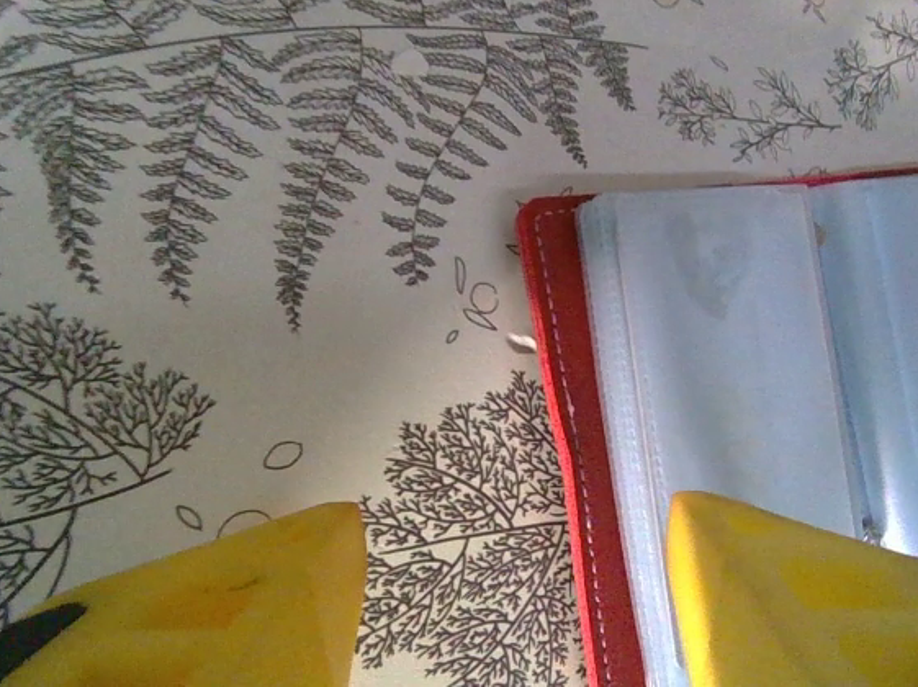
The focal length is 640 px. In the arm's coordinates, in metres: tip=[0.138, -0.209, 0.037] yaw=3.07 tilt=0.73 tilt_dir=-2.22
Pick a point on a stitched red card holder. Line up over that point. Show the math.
Stitched red card holder: at (549, 237)
Going straight down, the gripper lands at: (456, 501)
Offset right in the image ≈ 0.016 m
Offset up in the image ≈ 0.048 m
Image right, in the arm's axes = (cos(yaw), sin(yaw)) = (cos(3.07), sin(3.07)) = (-0.997, 0.072)
Image up, in the arm's axes = (-sin(yaw), cos(yaw)) = (-0.072, -0.997)
Move = offset right × image right + offset up × image up = 0.016 × (-0.997, 0.072) + 0.048 × (-0.072, -0.997) = (-0.019, -0.047) m
New position = tip + move = (0.138, -0.209) + (-0.019, -0.047) = (0.119, -0.256) m
Length of the move = √((-0.019)² + (-0.047)²) = 0.051 m
Already lined up (within 0.02 m)? 0.051 ≥ 0.02, so no
